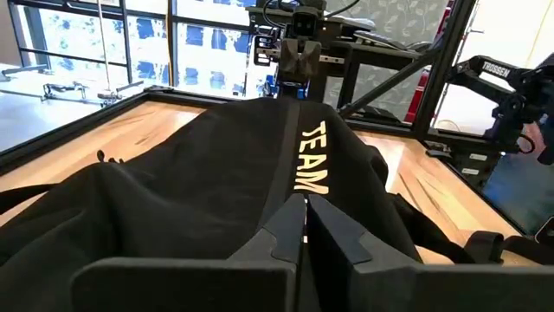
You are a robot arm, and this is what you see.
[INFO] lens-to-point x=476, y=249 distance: 0.339 m
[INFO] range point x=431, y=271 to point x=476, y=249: 0.388 m
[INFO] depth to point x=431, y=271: 0.034 m
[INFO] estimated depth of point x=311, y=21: 0.531 m
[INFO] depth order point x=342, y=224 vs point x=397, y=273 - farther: point x=342, y=224
